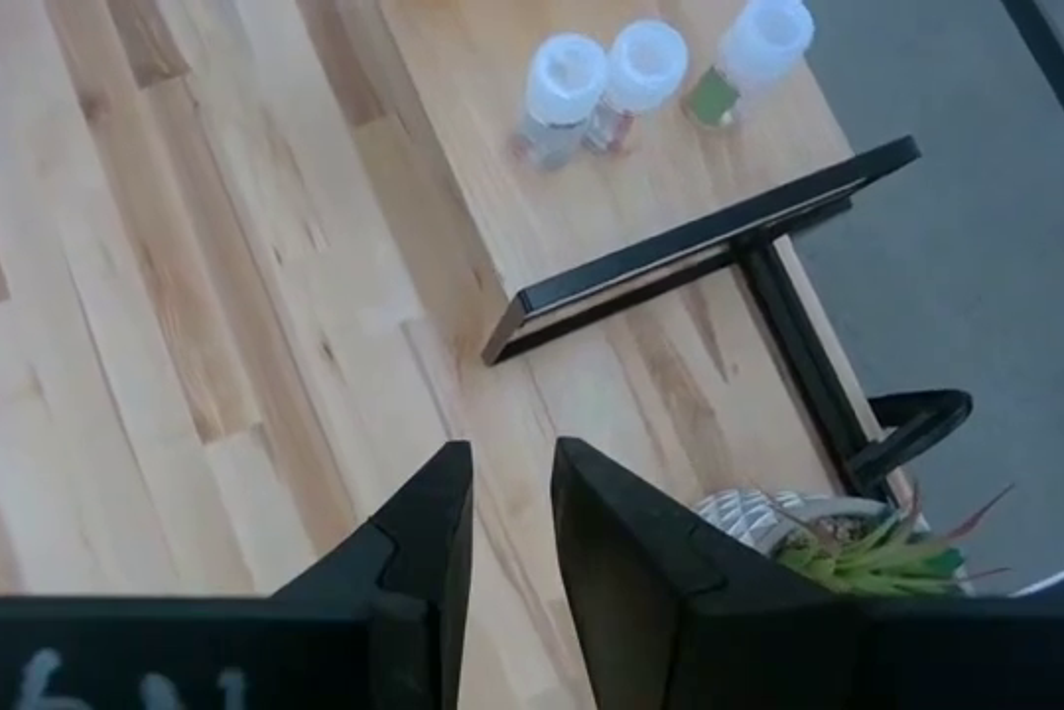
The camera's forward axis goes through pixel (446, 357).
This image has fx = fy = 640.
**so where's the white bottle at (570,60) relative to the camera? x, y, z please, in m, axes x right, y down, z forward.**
(0.046, -0.123, 0.260)

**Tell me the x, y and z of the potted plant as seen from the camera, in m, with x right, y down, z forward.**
(0.203, 0.094, 0.288)

